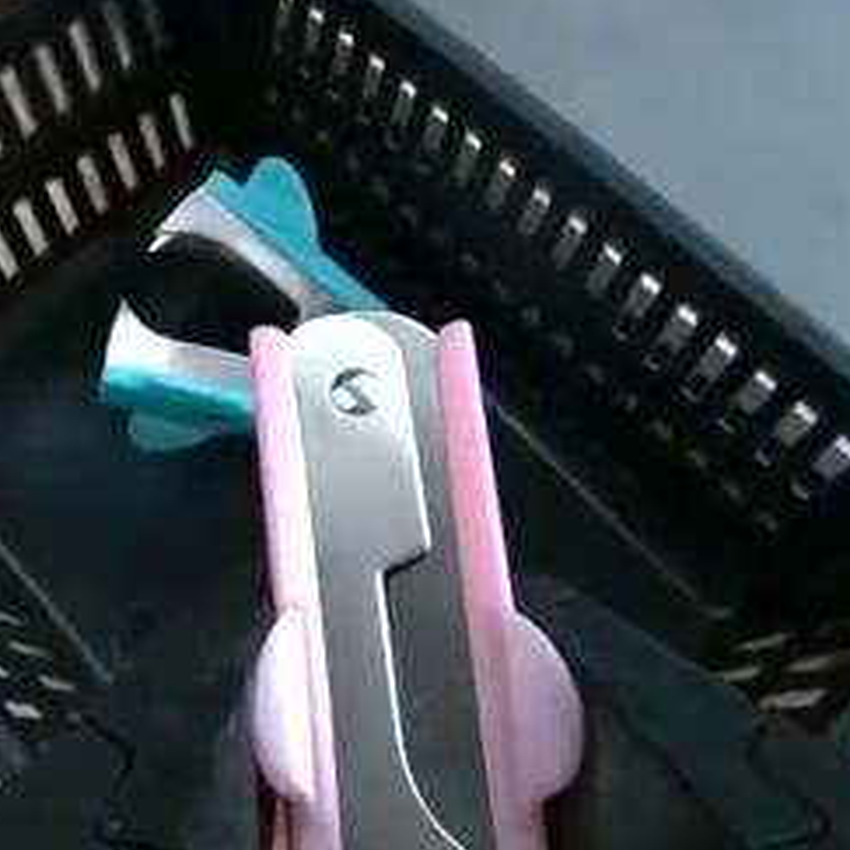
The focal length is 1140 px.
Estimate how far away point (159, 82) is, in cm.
18.9
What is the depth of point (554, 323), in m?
0.18
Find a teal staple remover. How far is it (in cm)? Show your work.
Position in the image: (243, 274)
Endpoints: (117, 407), (317, 223)
Size in the image = √((317 − 117)² + (407 − 223)²) = 272 px
Physical size ≈ 4.4 cm
Distance from the camera = focal length × physical size ÷ size in the image = 1140 × 4.4 ÷ 272 = 18.4 cm
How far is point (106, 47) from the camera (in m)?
0.18
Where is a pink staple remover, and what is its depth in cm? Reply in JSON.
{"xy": [411, 683], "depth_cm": 10.3}
